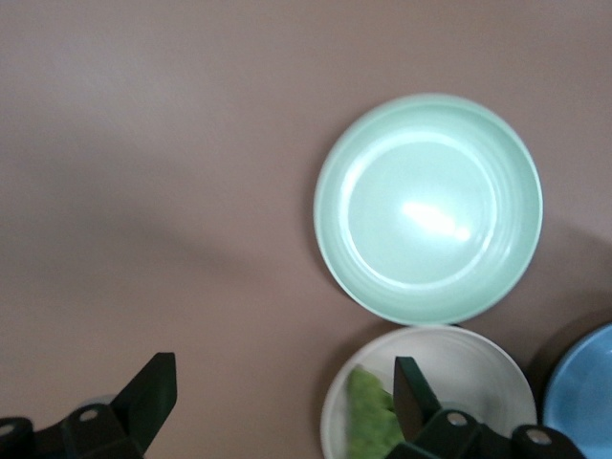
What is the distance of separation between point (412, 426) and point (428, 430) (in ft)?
0.076

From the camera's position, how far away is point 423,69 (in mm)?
331

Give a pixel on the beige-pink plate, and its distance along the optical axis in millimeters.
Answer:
(469, 367), 351 millimeters

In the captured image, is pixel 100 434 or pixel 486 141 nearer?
pixel 100 434

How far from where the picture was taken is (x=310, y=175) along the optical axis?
33.9cm

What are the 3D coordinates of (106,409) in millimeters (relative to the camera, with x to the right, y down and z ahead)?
(-60, 52, 109)

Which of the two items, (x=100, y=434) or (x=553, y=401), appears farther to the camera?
(x=553, y=401)

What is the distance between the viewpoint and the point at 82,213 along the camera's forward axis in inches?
13.35

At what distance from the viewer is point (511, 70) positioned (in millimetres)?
332

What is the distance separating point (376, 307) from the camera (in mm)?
331

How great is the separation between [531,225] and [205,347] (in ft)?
1.053

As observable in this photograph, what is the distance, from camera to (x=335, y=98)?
33.3 cm

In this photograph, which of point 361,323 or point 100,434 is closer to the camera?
point 100,434

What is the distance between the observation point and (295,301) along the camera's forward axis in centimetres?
35.0

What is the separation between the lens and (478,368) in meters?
0.350

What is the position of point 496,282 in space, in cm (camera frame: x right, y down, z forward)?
(17.1, 4.5, 33.5)

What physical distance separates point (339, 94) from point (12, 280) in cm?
34.9

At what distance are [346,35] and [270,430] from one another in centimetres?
37.7

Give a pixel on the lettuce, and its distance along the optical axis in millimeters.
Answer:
[368,421], 322 millimeters
